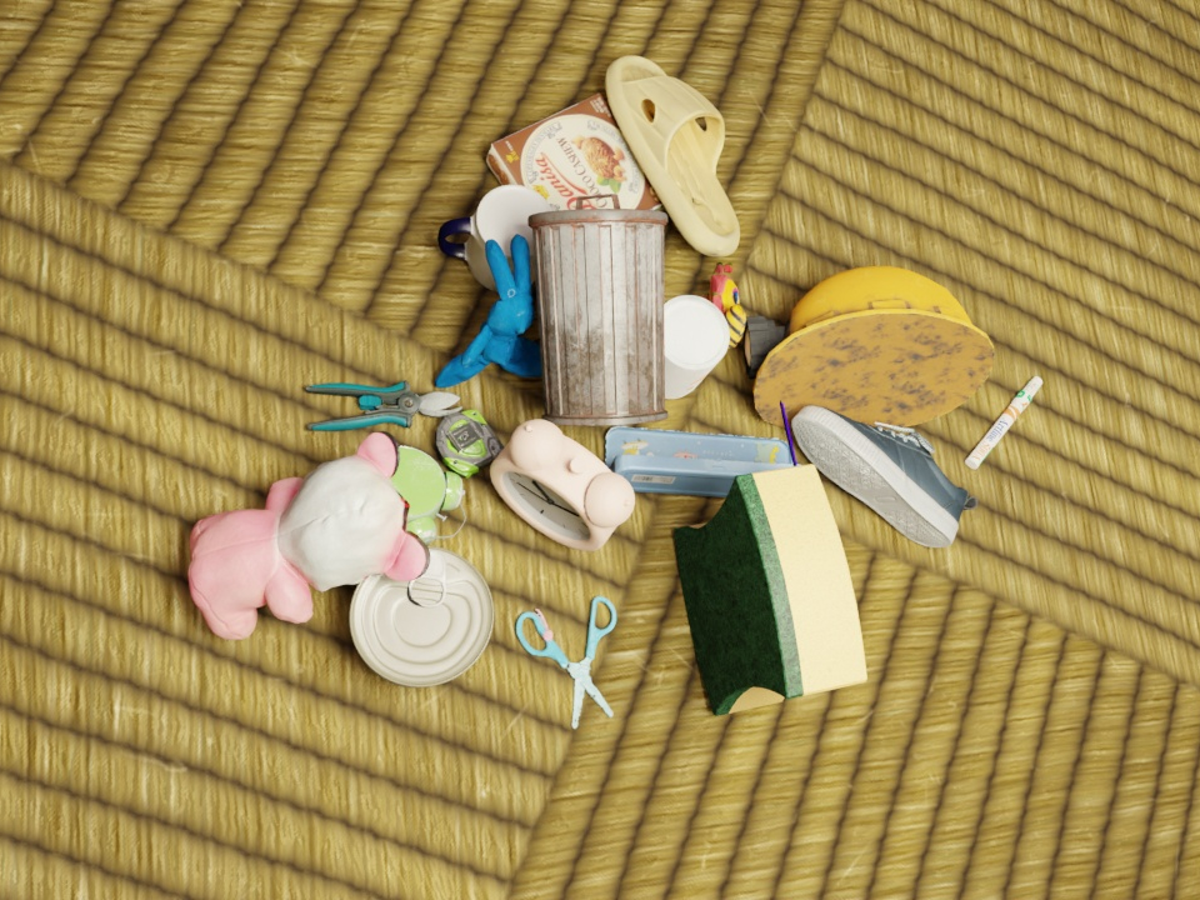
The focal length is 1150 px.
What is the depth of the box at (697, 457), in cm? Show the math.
Edge pixels: (604, 451), (791, 466)
True size parallel to the image plane ≈ 19.6 cm
Size in the image = √((791 - 604)² + (466 - 451)²) = 188 px
Distance from the camera = focal length × true size / size in the image = 1150 × 19.6 / 188 = 119.9 cm
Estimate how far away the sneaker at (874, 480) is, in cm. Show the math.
Edge pixels: (799, 410), (958, 529)
True size parallel to the image plane ≈ 21.5 cm
Size in the image = √((958 - 799)² + (529 - 410)²) = 199 px
Distance from the camera = focal length × true size / size in the image = 1150 × 21.5 / 199 = 124.2 cm
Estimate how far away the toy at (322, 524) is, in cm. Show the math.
Edge pixels: (188, 589), (406, 504)
True size parallel to the image plane ≈ 20.8 cm
Size in the image = √((406 - 188)² + (589 - 504)²) = 234 px
Distance from the camera = focal length × true size / size in the image = 1150 × 20.8 / 234 = 102.2 cm
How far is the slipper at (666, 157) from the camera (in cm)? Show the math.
Edge pixels: (624, 56), (735, 252)
True size parallel to the image plane ≈ 24.4 cm
Size in the image = √((735 - 624)² + (252 - 56)²) = 225 px
Distance from the camera = focal length × true size / size in the image = 1150 × 24.4 / 225 = 124.7 cm
